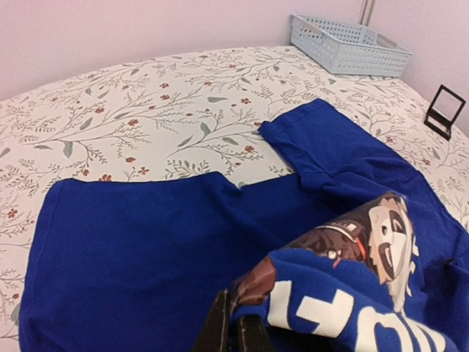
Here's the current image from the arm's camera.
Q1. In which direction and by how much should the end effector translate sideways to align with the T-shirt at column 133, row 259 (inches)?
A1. left by 3.4

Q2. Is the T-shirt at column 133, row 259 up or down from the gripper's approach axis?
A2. down

